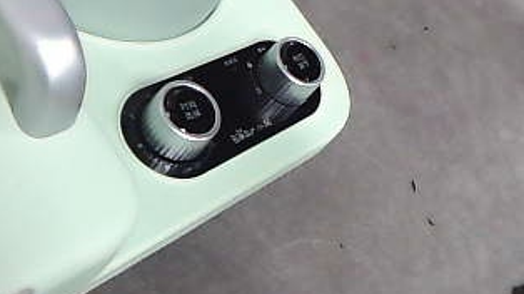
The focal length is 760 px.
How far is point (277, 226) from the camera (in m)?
0.443
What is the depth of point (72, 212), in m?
0.282
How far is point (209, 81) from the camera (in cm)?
39.0
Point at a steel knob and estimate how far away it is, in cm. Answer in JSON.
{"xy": [182, 114], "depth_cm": 35.3}
